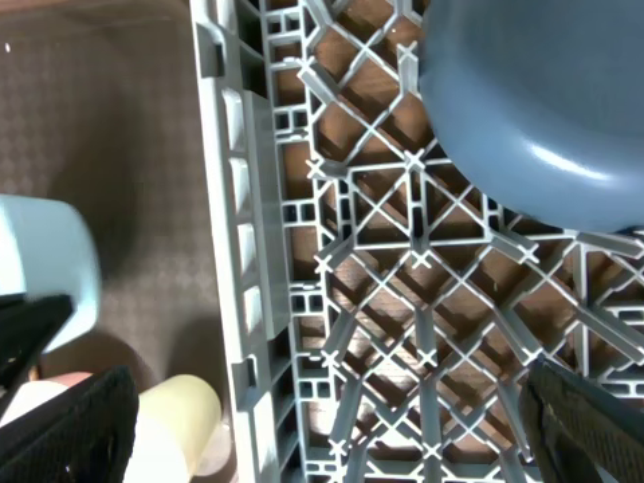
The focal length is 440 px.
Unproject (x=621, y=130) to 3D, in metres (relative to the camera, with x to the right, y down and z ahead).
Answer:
(0.131, -0.048, 0.188)

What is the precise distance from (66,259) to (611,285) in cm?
35.3

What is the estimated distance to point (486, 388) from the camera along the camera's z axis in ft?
1.037

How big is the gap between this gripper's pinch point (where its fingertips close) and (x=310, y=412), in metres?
0.267

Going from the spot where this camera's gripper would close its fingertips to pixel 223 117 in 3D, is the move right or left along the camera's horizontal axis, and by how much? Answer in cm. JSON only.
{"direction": "left", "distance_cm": 5.4}

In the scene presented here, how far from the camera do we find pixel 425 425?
0.831 ft

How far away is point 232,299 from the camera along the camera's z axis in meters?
0.245

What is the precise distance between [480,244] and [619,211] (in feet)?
0.327

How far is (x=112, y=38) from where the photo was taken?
34.3cm

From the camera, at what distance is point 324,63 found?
0.310 m

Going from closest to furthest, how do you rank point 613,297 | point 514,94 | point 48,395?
1. point 514,94
2. point 613,297
3. point 48,395

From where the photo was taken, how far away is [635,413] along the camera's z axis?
0.227 feet

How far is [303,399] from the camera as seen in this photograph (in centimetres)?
33.0

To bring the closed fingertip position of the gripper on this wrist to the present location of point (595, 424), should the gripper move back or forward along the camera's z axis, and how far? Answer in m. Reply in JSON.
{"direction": "back", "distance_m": 0.024}

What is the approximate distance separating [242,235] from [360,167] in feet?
0.320

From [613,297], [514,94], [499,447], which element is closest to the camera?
[514,94]

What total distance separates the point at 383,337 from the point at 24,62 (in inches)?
14.66

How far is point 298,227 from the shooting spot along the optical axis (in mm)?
329

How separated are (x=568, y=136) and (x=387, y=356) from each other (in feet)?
0.600

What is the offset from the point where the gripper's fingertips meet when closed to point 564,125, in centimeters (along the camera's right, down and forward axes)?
(10.9, -8.7, 10.0)

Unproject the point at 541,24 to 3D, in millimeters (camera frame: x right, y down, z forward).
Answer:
(97, -96, 191)

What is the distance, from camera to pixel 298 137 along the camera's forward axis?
1.009 ft

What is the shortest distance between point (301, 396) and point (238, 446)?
8.4cm

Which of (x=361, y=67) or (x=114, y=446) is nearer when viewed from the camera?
(x=114, y=446)

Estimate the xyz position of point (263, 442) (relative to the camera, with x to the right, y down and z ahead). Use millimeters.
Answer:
(-39, 134, 291)

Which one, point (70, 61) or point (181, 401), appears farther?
point (70, 61)

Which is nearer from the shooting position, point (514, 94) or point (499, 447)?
point (514, 94)
